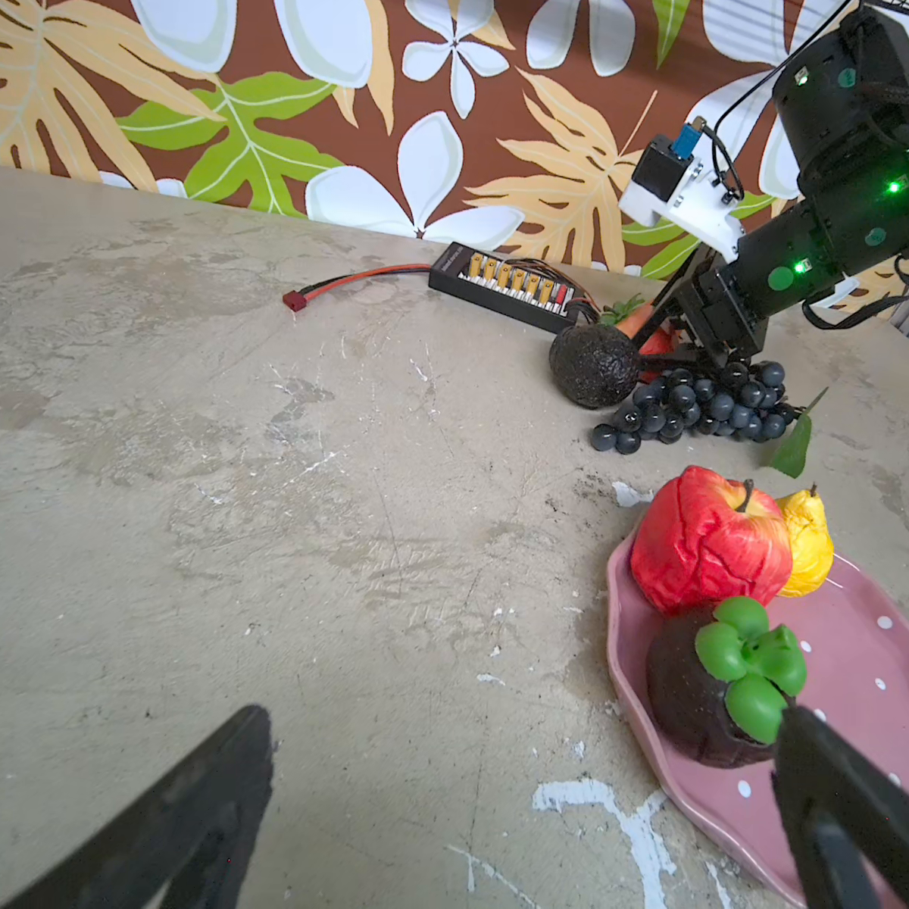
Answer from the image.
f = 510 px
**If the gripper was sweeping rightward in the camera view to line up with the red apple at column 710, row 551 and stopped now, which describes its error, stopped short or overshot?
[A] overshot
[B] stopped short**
[B]

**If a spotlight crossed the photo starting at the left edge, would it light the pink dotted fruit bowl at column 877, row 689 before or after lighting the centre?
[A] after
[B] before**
[A]

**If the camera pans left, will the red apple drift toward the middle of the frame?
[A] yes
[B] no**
[B]

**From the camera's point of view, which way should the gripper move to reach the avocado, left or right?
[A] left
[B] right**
[B]

